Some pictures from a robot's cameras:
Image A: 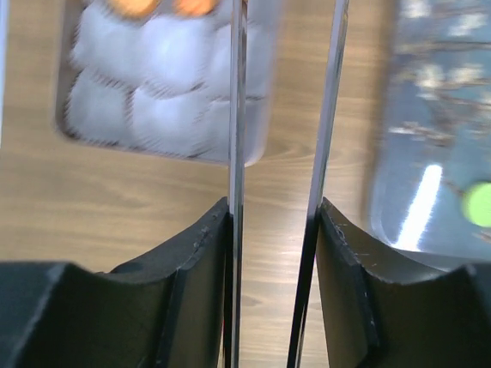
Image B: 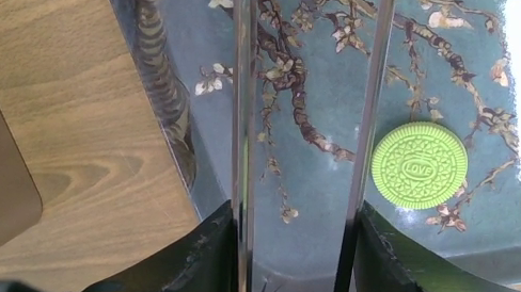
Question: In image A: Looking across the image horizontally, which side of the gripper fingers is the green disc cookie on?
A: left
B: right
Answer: B

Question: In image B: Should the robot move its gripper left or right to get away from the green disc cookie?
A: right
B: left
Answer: B

